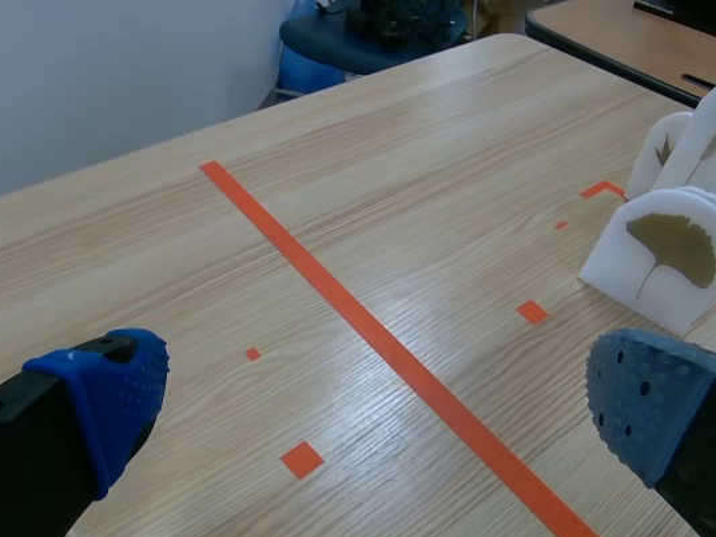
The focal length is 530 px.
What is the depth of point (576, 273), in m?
0.443
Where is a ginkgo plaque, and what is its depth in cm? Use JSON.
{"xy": [673, 249], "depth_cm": 37.0}
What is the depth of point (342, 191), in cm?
50.7
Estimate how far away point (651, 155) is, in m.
0.469
